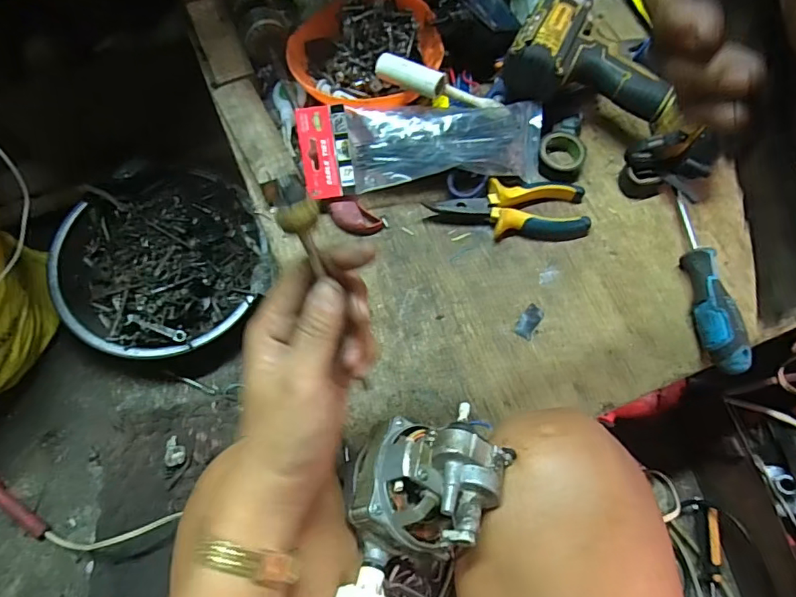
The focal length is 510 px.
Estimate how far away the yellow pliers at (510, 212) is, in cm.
48.8
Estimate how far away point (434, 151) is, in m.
0.458
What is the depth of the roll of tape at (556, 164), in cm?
50.9
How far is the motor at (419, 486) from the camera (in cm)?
32.8
